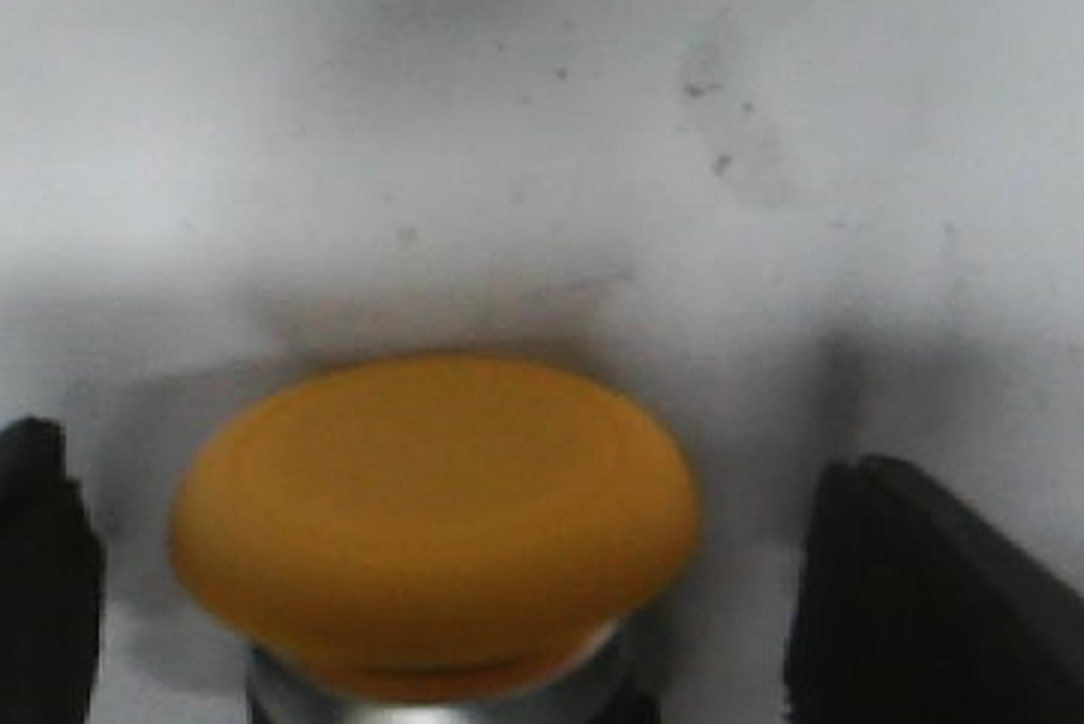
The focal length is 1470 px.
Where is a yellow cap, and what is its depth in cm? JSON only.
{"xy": [418, 524], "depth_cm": 10.0}
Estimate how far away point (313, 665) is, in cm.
10.0
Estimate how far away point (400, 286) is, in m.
0.125
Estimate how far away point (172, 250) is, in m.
0.123
